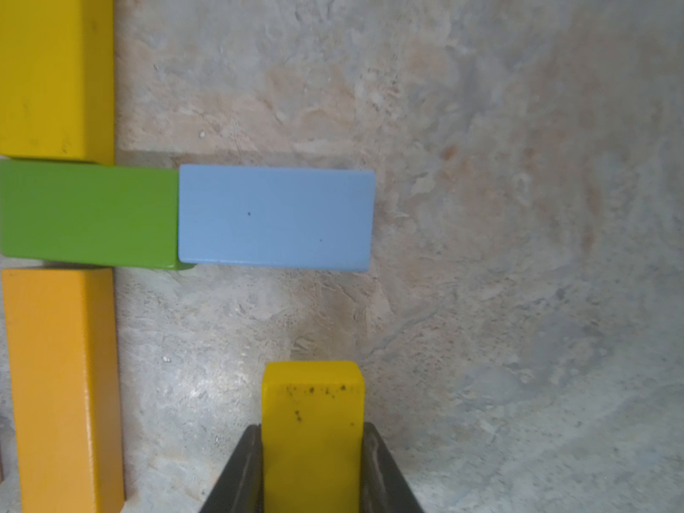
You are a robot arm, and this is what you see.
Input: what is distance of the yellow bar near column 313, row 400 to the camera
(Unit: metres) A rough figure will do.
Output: I'd estimate 0.08 metres.
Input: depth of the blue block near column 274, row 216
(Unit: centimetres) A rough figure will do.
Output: Depth: 9 centimetres.
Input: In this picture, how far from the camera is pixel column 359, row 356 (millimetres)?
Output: Somewhere near 107 millimetres.
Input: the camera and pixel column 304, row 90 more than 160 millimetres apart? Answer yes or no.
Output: no
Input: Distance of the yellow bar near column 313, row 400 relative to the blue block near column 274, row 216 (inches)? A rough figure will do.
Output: Around 2 inches, point to point.
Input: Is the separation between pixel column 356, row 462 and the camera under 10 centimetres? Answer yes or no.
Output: yes
